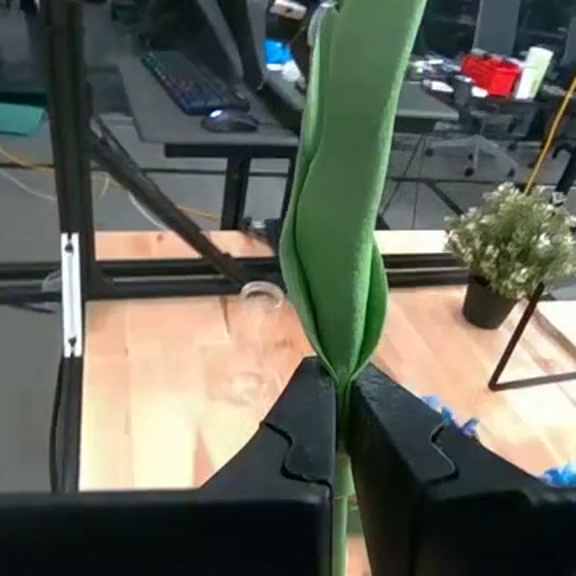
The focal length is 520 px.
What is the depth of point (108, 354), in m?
0.638
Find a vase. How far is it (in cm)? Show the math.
Pixel: (485, 306)
Opposite edges: (466, 293), (504, 319)
Size in pixels = √((504 - 466)² + (319 - 293)²) = 46 px
Actual size ≈ 6.9 cm
Depth = focal length × actual size / size in pixels = 520 × 6.9 / 46 = 78.0 cm
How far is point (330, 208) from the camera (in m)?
0.096
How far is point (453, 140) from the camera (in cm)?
383.1
